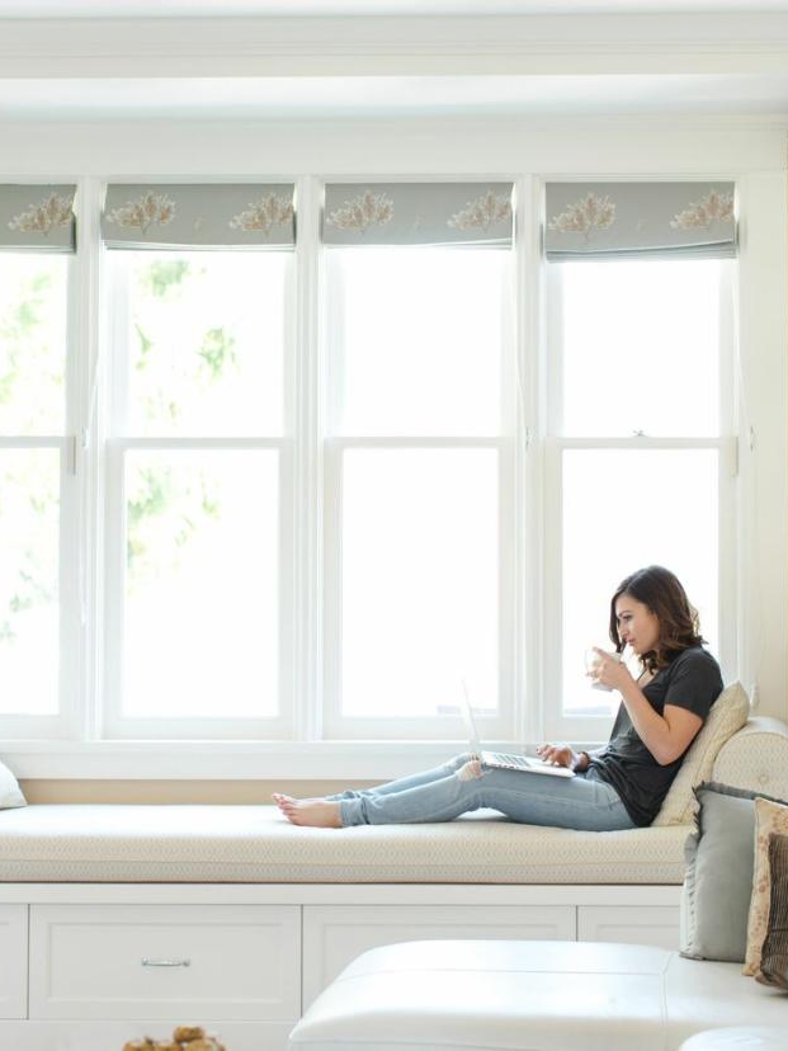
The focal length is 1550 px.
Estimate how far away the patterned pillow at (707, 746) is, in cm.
382.0
